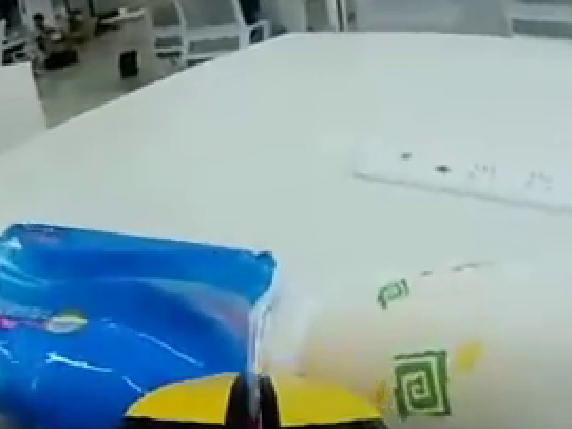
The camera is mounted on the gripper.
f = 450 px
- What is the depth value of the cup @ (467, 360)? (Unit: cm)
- The cup @ (467, 360) sits about 9.4 centimetres away.
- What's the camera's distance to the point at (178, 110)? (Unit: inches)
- Its depth is about 20.9 inches.
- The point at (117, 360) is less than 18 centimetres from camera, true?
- yes
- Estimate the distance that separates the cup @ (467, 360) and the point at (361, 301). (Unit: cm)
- About 3.7 centimetres, straight-line.
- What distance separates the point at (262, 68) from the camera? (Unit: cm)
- It's 66.5 centimetres away.
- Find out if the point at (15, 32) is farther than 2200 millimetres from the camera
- yes
